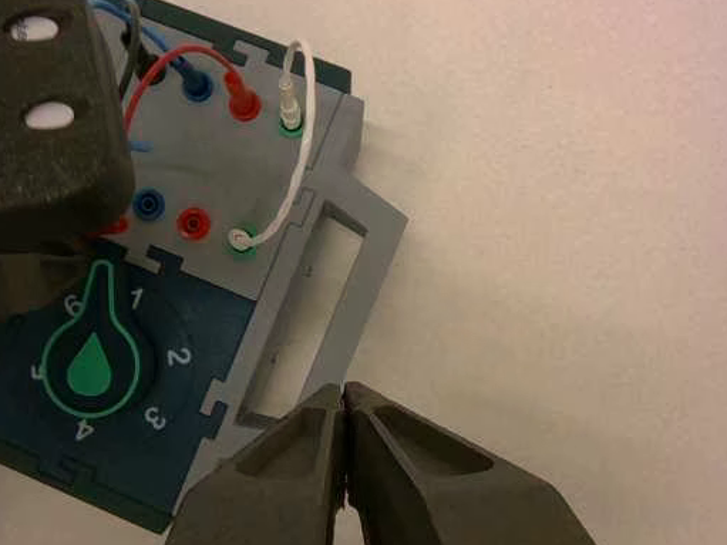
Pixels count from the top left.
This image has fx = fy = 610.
Question: What's the range from the camera to pixel <575, 268>?
Answer: Pixel <575, 268> lies at roughly 35.2 cm from the camera.

Question: Compare the depth of pixel <692, 310> and pixel <271, 170>. Which is farther?
Answer: When pixel <692, 310> and pixel <271, 170> are compared by camera distance, the farther is pixel <692, 310>.

Question: How far do you reckon pixel <605, 101> is from pixel <667, 251>?
Answer: The distance separating pixel <605, 101> and pixel <667, 251> is roughly 9.1 cm.

